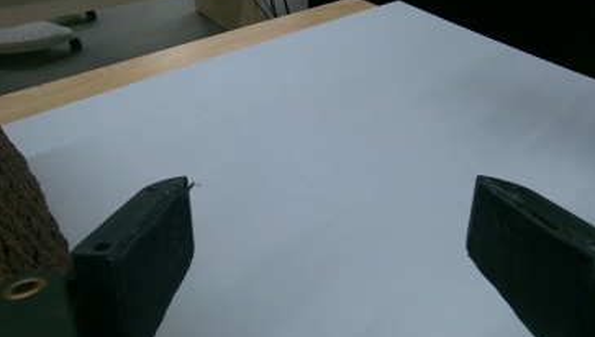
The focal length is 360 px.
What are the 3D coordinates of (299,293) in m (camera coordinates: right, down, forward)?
(0.001, 0.083, 0.232)

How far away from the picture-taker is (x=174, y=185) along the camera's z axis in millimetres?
89

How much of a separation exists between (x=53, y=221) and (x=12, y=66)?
163.7 centimetres

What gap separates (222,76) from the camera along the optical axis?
42.3cm

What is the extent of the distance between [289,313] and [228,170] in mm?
137

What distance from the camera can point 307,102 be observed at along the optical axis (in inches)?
15.54

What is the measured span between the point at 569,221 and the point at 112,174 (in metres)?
0.312

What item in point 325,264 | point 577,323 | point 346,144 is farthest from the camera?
point 346,144

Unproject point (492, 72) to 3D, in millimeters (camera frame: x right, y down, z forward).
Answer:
(257, -126, 471)

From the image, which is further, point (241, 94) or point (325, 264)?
point (241, 94)

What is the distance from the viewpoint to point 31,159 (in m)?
0.305

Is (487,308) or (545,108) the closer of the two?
(487,308)

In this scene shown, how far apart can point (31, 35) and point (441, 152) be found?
1.721 meters

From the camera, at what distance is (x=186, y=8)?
199.7 cm

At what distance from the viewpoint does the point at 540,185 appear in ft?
1.053

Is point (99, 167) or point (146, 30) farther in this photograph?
point (146, 30)

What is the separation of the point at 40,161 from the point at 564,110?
0.549m

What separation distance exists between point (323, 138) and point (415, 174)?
9.3 centimetres

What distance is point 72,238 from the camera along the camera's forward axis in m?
0.251

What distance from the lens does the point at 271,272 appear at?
0.795 feet

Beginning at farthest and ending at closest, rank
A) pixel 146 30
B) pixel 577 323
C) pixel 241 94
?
pixel 146 30 → pixel 241 94 → pixel 577 323

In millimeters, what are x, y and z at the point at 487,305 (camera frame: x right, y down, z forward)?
(126, 91, 235)

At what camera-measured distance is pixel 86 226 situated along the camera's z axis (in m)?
0.259
